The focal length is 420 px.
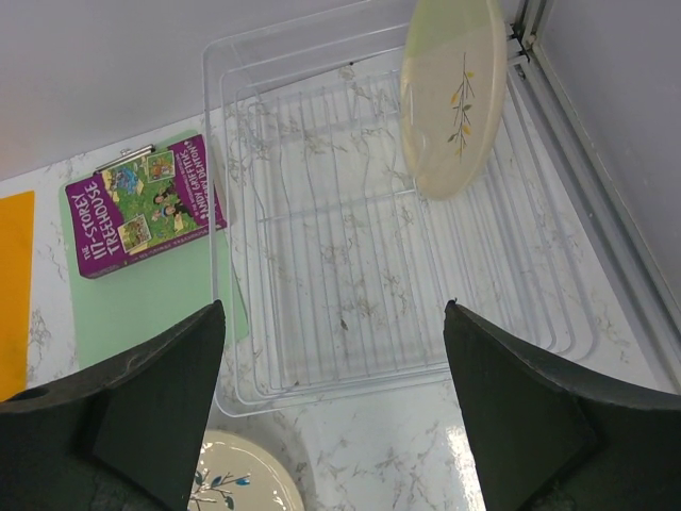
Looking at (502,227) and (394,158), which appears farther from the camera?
(394,158)

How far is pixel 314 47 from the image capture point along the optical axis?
0.53 meters

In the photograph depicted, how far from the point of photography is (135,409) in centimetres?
8.5

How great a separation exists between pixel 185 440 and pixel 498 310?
1.266ft

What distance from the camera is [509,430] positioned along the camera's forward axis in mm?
92

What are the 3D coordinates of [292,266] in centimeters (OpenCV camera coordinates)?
(-5.5, 1.2, 49.2)

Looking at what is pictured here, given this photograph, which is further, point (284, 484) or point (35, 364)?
point (35, 364)

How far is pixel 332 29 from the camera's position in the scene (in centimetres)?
51.5

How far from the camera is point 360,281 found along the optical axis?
0.47 metres

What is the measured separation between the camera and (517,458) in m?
0.09

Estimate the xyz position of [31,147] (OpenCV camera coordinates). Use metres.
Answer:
(-0.427, -0.151, 0.572)

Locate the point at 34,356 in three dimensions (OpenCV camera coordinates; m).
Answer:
(-0.383, 0.126, 0.518)

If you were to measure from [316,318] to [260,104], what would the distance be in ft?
1.01

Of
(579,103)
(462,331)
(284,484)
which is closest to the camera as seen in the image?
(462,331)

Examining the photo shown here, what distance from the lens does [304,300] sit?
1.564 ft

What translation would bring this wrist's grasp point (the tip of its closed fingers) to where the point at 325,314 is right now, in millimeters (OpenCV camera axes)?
(-13, 44, 318)

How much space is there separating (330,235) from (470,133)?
0.667ft

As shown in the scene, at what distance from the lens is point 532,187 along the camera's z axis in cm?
46.9

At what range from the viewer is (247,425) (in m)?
0.45

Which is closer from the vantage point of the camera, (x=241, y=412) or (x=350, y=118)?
(x=241, y=412)

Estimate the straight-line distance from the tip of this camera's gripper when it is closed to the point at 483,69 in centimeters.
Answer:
26.8

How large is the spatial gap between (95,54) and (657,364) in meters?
0.68

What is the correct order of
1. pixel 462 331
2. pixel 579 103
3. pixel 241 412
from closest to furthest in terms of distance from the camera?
pixel 462 331 → pixel 241 412 → pixel 579 103

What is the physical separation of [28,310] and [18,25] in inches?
13.33

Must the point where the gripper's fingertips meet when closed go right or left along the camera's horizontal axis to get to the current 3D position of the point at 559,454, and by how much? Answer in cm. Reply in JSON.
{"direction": "right", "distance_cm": 4.0}

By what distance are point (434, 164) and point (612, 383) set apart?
0.37m

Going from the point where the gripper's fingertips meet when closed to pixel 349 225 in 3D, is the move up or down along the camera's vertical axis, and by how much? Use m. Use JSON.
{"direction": "up", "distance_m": 0.058}
